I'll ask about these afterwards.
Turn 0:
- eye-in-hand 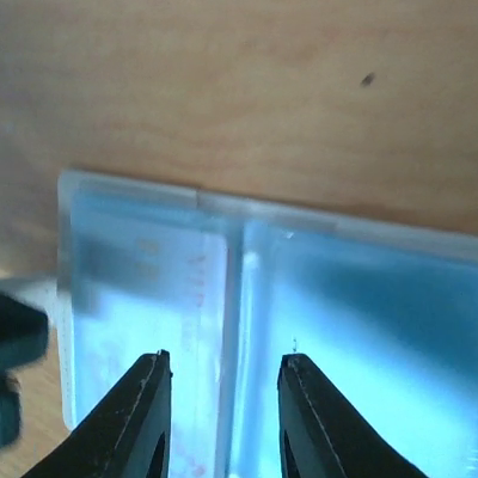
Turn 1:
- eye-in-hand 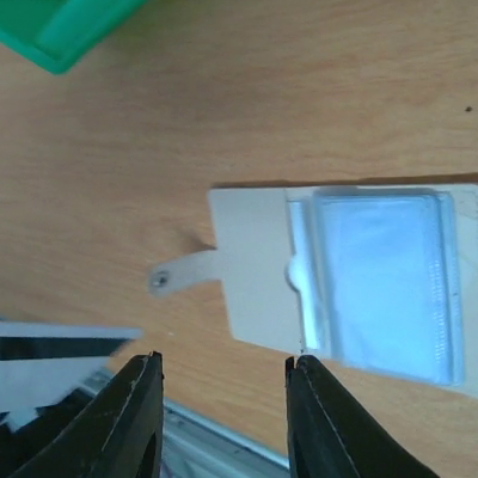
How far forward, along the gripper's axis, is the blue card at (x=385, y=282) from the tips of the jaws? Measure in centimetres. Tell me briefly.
12.3 centimeters forward.
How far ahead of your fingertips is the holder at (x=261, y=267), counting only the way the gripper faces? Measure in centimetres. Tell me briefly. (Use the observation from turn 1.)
17.3 centimeters in the pointing direction.
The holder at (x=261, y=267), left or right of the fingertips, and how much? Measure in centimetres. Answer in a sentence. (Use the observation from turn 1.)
My estimate is 2.2 centimeters right.
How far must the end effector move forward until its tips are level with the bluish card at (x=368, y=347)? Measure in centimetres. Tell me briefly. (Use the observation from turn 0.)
Roughly 2.1 centimeters ahead of the tips.
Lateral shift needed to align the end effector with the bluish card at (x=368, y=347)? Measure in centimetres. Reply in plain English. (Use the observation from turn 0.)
3.6 centimeters right to line up with the bluish card at (x=368, y=347).
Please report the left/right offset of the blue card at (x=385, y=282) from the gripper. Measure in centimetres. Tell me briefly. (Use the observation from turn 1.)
Looks like 7.9 centimeters right.
